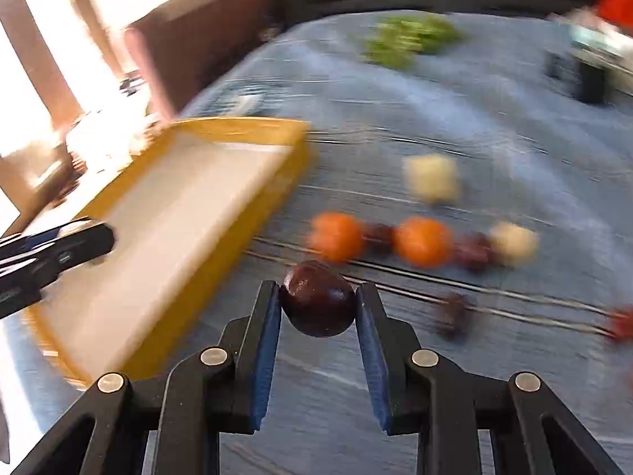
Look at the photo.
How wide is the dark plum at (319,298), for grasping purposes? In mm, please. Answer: 28 mm.
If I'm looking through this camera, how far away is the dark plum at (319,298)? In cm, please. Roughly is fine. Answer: 11 cm.
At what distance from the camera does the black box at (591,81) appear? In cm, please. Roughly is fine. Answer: 28 cm.
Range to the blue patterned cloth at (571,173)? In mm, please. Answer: 226 mm.
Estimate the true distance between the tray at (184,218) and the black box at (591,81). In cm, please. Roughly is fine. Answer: 48 cm.
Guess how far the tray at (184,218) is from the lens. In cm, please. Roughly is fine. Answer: 34 cm.
